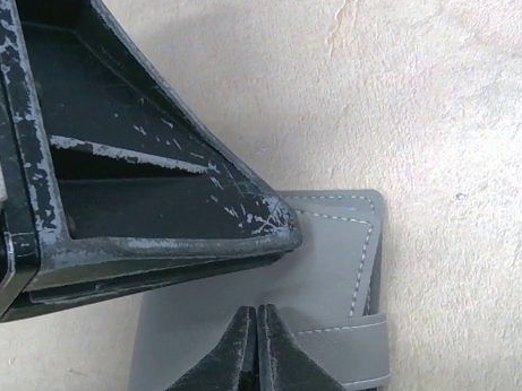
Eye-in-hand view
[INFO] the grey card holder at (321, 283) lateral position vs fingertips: Right by 2.0 cm.
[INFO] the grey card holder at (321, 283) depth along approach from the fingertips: 0.9 cm.
